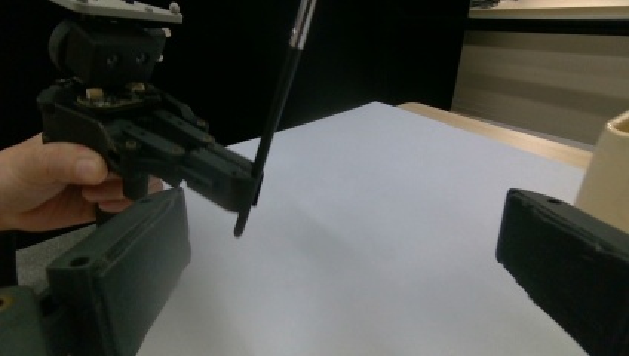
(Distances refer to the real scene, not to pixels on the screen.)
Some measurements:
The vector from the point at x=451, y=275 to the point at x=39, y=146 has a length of 12 in.
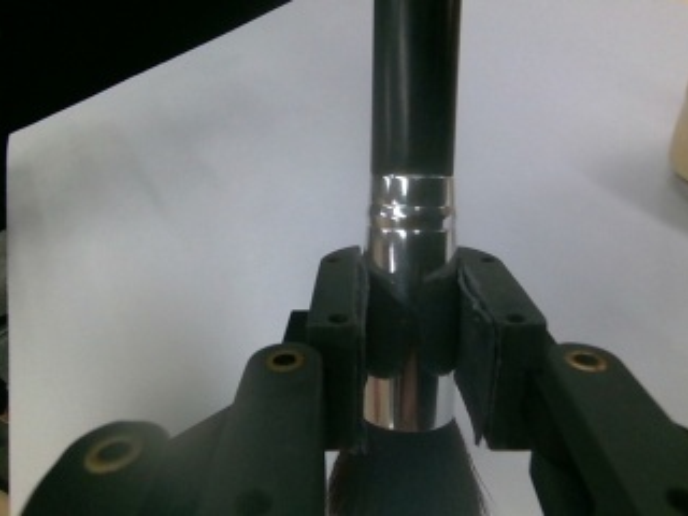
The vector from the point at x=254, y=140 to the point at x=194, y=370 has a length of 7 in.
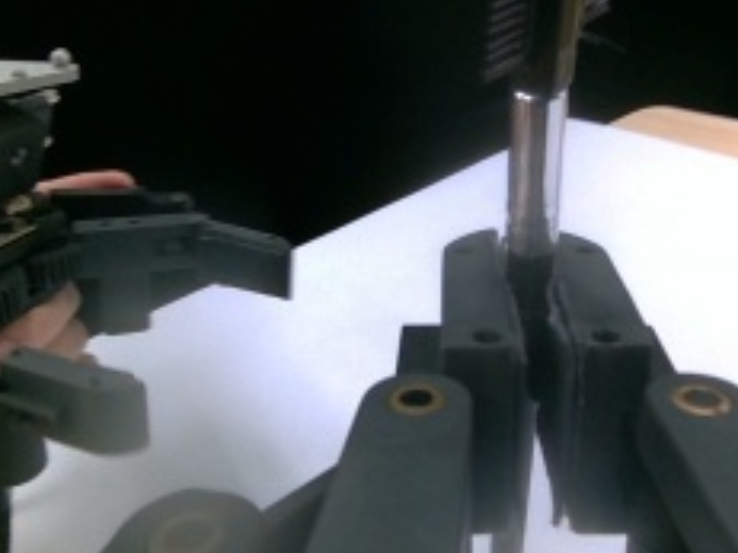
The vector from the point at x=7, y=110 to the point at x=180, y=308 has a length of 11 in.
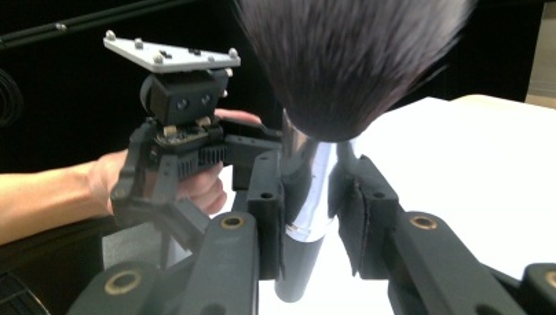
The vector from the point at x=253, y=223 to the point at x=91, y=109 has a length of 39 in.
